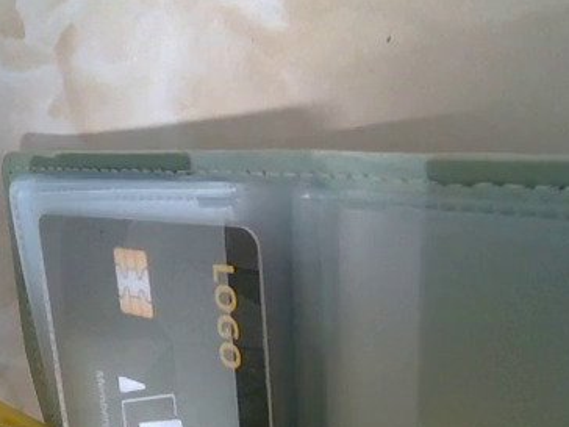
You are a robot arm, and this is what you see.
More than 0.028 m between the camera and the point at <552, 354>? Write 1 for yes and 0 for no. 1
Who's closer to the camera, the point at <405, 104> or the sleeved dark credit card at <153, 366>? the point at <405, 104>
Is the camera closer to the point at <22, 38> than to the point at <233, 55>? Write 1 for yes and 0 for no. 0
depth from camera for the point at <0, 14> 0.136 m
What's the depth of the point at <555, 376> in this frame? 0.066 m
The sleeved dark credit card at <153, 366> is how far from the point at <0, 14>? 0.087 m
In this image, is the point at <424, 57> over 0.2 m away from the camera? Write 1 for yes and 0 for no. 0
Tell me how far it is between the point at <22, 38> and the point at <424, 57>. 0.093 m
